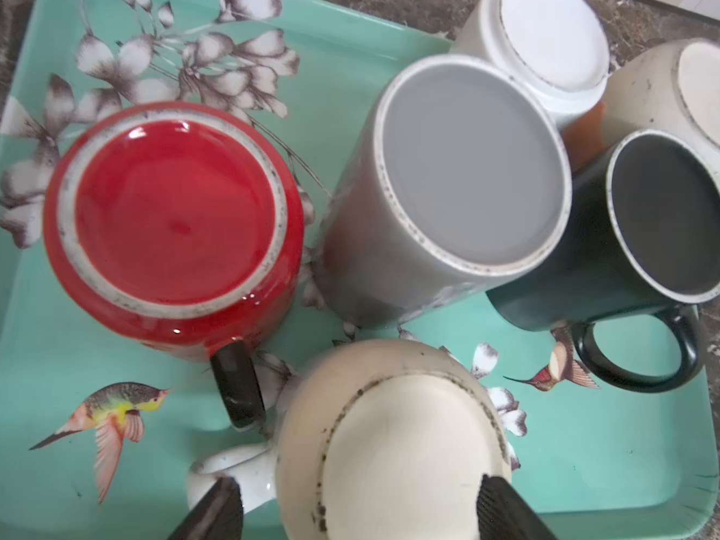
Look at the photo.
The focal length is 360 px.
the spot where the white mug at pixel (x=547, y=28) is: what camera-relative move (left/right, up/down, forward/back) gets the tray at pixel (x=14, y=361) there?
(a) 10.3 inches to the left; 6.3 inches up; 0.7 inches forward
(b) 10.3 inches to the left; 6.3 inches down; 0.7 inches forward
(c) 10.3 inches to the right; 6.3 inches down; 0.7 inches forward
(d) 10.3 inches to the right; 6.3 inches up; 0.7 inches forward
(d)
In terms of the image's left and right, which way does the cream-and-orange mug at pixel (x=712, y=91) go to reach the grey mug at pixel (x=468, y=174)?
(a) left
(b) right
(a)
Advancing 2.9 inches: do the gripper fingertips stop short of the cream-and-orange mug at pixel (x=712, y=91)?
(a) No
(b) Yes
(b)
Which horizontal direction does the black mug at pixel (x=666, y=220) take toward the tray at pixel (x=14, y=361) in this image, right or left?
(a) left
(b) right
(a)
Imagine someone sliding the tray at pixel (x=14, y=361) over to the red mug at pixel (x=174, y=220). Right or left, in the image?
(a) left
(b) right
(b)
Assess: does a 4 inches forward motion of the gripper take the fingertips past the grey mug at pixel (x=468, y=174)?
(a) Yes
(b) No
(a)
